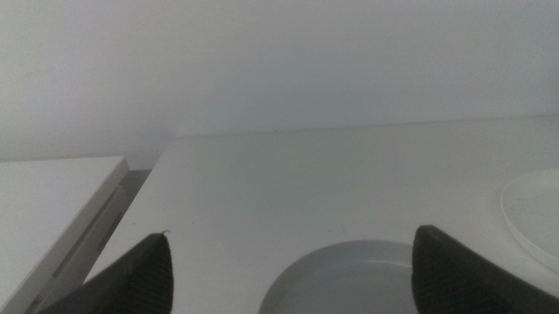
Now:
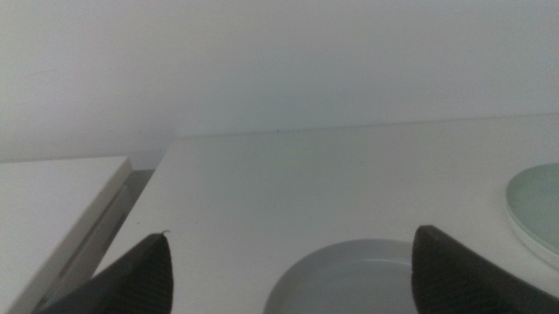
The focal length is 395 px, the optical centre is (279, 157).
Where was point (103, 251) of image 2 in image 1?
[98, 252]
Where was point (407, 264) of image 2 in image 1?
[404, 265]
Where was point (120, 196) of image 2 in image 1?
[116, 196]
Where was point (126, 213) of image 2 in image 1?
[122, 213]
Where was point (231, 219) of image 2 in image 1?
[228, 219]
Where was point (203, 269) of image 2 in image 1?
[199, 269]
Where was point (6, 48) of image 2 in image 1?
[2, 47]
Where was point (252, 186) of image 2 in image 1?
[249, 186]
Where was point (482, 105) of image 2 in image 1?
[480, 107]
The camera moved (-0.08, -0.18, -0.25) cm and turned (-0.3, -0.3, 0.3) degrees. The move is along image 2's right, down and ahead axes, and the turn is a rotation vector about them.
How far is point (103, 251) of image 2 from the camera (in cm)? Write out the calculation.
Same point in image 1: (98, 252)
Lens distortion: small
Without the rotation = (98, 252) rotated by (0.3, 0.3, -0.3) degrees = (101, 251)
Disparity in x = 101 - 103 = -2 px, too small to triangulate
Depth by eye ≈ 50.5 cm
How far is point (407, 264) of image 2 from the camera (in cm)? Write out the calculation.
Same point in image 1: (404, 265)
Lens distortion: small
Without the rotation = (404, 265) rotated by (0.3, 0.3, -0.3) degrees = (407, 262)
Disparity in y = 262 - 264 = -2 px, too small to triangulate
Depth by eye ≈ 35.0 cm
